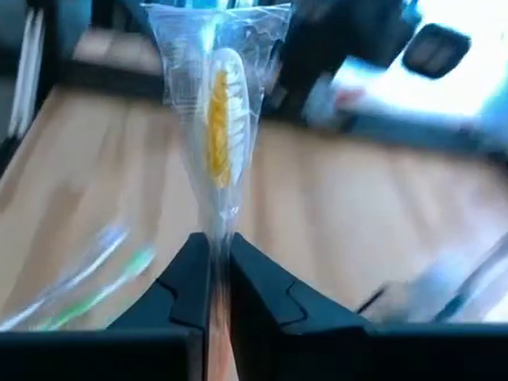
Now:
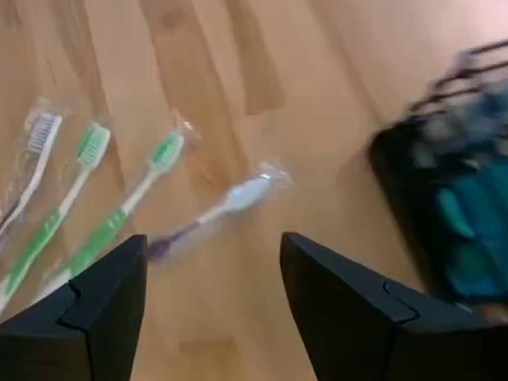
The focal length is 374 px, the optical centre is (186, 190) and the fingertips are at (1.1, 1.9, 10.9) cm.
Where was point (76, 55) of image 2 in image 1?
[150, 200]
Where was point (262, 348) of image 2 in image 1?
out of view
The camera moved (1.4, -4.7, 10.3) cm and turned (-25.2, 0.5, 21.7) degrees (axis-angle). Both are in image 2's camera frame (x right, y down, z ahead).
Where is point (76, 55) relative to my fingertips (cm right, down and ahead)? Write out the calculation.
In image 1: (150, 200)
Lens distortion: small
With the camera's turn undone = (150, 200) rotated by (25.2, -0.5, -21.7) degrees = (118, 46)
Disparity in x = 118 - 76 = 42 px
Pixels from centre = 118 - 186 = -68 px
Depth = (focal length · move right - pixels from centre · move ahead) / disparity = (374 · 1.4 - (-68) · 10.3) / 42 = (523.6 - (-700.4)) / 42 = 1224 / 42 = 29.1 cm
Right of the camera = (x - centre x) · depth / focal length = (76 - 186) · 29.1 / 374 = -8.6 cm
Down from the camera = (y - centre y) · depth / focal length = (55 - 190) · 29.1 / 374 = -10.5 cm
From the fingertips = (right, down, depth) - fingertips = (-8.6, -10.5, 29.1) - (1.1, 1.9, 10.9) = (-9.7, -12.4, 18.2) cm
Between the fingers? no
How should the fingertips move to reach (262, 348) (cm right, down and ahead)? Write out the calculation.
In image 1: out of view, so can't triangulate
Depth by eye ≈ 22.1 cm
Right of the camera = (x - centre x) · depth / focal length = (262 - 186) · 22.1 / 374 = 4.5 cm
Down from the camera = (y - centre y) · depth / focal length = (348 - 190) · 22.1 / 374 = 9.3 cm
From the fingertips = (right, down, depth) - fingertips = (4.5, 9.3, 22.1) - (1.1, 1.9, 10.9) = (3.4, 7.4, 11.2) cm
Between the fingers? no
